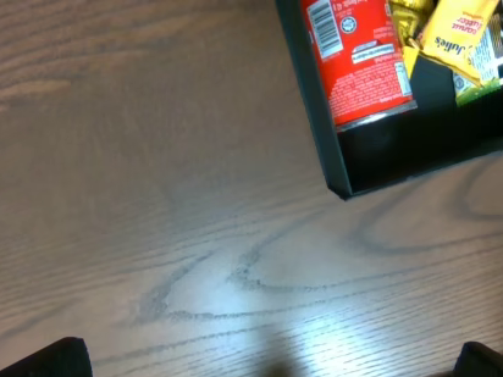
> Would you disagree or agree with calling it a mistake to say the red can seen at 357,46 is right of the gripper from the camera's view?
Disagree.
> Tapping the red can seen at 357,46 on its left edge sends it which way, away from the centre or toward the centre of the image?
Away from the centre.
